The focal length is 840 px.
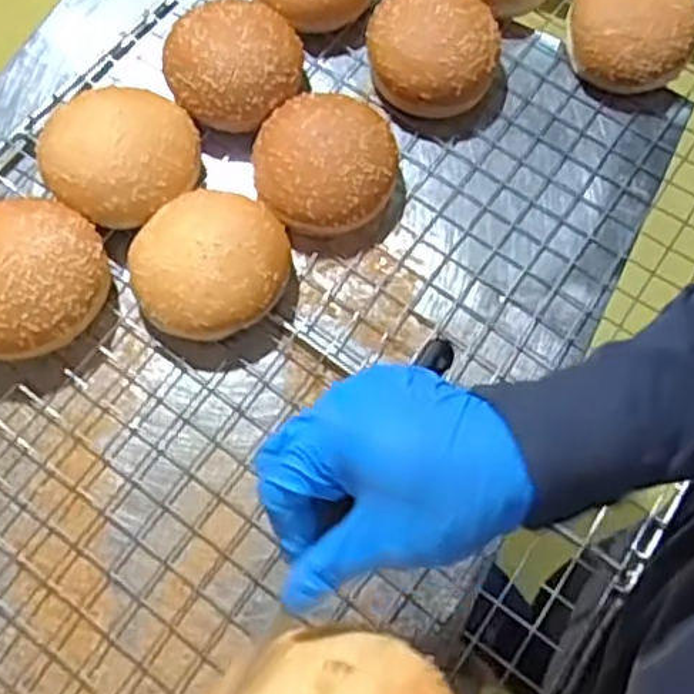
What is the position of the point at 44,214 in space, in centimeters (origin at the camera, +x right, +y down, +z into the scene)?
(-19.9, -8.9, 54.9)

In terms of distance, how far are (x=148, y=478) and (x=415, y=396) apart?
0.845ft

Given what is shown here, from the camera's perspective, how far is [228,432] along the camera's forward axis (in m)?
0.572

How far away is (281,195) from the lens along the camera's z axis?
57.7 cm

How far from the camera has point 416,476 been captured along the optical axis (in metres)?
0.354

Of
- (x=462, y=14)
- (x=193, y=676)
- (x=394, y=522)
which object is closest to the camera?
(x=394, y=522)

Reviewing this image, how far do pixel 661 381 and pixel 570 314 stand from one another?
231 millimetres

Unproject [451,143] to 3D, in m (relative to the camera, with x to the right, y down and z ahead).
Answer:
(0.081, -0.160, 0.635)

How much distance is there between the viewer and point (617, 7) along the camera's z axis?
606 mm

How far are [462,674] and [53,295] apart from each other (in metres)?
0.342

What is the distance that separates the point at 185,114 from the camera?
59.4cm

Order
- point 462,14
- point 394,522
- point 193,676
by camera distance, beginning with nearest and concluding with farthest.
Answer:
point 394,522 → point 193,676 → point 462,14

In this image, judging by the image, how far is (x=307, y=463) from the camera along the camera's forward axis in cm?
35.8

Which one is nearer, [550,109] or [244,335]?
[244,335]

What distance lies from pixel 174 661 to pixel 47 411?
0.587ft

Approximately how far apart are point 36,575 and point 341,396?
0.287 metres

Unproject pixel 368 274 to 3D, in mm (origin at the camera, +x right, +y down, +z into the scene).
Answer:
(16, -54, 600)

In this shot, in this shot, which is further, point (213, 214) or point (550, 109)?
point (550, 109)

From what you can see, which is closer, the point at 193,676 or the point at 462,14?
the point at 193,676

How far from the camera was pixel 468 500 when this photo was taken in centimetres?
35.1

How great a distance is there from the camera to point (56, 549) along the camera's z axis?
552mm

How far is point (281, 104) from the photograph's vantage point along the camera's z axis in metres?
0.598

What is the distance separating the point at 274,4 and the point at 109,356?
0.968ft
